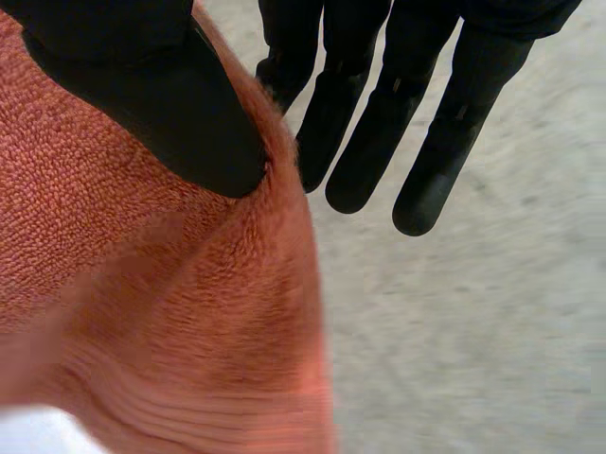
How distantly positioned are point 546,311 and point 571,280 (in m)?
0.05

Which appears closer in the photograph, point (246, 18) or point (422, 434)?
point (422, 434)

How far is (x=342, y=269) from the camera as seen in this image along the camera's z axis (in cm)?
54.4

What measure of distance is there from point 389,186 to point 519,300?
0.23 m

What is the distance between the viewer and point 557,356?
1.542 ft

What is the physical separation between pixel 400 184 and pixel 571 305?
0.27 meters

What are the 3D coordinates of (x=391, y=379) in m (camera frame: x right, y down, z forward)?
(0.125, 0.213, 0.507)

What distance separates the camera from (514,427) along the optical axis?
1.533 ft

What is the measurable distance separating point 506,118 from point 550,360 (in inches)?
13.06

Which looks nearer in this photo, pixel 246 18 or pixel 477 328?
pixel 477 328

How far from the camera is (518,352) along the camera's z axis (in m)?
0.48

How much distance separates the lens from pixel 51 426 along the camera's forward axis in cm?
38.0

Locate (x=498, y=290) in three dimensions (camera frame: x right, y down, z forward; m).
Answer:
(0.266, 0.090, 0.496)

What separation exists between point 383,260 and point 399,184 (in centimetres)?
11.3

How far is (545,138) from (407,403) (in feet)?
1.35

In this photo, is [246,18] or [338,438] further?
[246,18]

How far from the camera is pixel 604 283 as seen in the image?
47.2 cm

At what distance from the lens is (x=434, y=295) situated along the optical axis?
0.51 m

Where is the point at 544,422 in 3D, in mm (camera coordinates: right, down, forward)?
(306, 248, 462)

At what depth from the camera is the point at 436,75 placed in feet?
1.84

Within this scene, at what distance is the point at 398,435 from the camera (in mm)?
494
